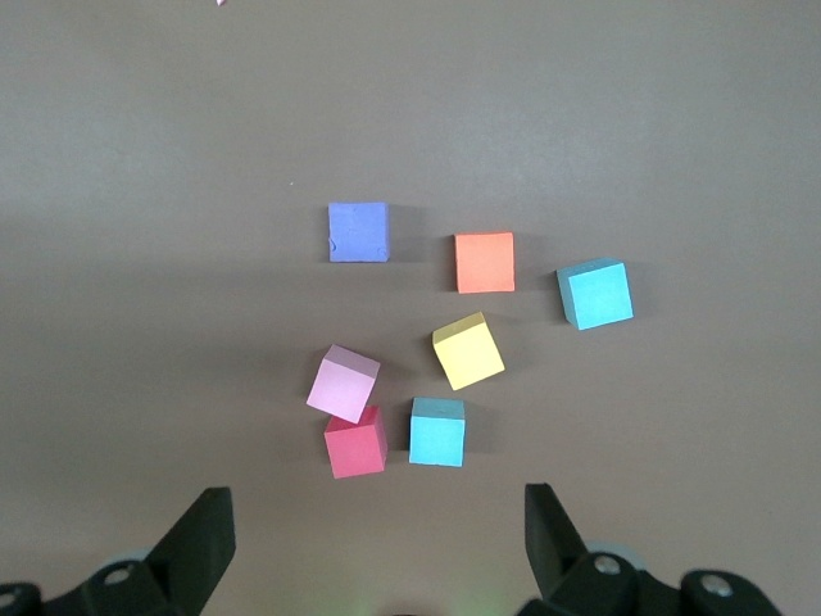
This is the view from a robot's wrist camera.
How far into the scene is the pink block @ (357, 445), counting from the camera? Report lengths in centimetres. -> 57.2 centimetres
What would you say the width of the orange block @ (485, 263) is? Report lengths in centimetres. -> 5.8 centimetres
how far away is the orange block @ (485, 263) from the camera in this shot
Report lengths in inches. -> 20.4 inches
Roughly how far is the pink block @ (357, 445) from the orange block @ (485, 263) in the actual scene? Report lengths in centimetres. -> 25.4 centimetres
